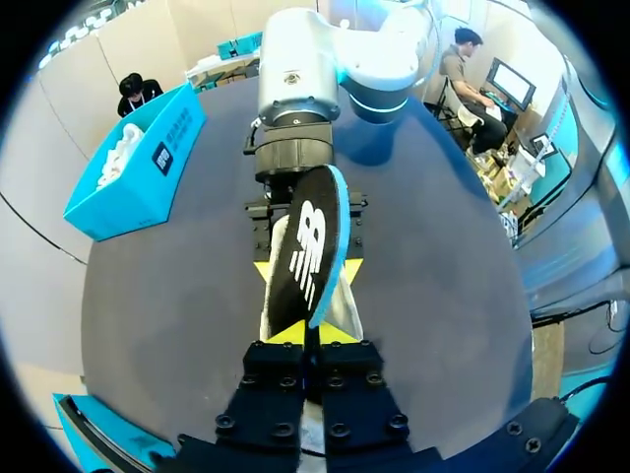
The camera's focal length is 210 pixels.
[request] If you measured from the camera, would the spot at pixel column 230, row 230 or the spot at pixel column 432, row 98 be closer?
[reply] the spot at pixel column 230, row 230
[request] I'd like the distance from the camera to the spot at pixel column 221, row 355.
[reply] 8.9 inches
[request] Depth of the spot at pixel column 456, row 312 from the viewer?
[reply] 9.0 inches
[request] What's the range from the camera to the spot at pixel column 412, row 147?
[reply] 14.4 inches
[request] What's the z-distance of the spot at pixel column 378, row 387 from the camera?
[reply] 2.4 inches
[request] Is the spot at pixel column 263, row 362 at less than 2 inches from the camera?
[reply] no
[request] Checking: how far is the spot at pixel column 378, row 387 from the spot at pixel column 230, row 230?
[reply] 11.7 inches
[request] Taking depth into account, what's the distance between the spot at pixel column 412, row 147 and the spot at pixel column 432, row 98?
[reply] 76.7 inches
